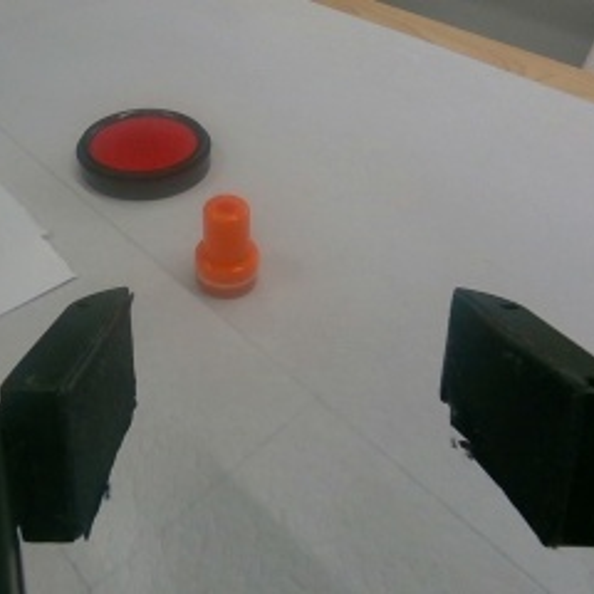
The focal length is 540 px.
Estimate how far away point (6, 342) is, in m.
0.204
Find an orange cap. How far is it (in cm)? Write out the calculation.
Position in the image: (226, 251)
Opposite edges: (227, 196), (227, 295)
Span in pixels = 295 - 196 = 99 px
True span ≈ 3.9 cm
Distance from the camera = focal length * true span / span in pixels = 540 * 3.9 / 99 = 21.3 cm
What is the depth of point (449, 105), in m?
0.336
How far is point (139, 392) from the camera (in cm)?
18.9
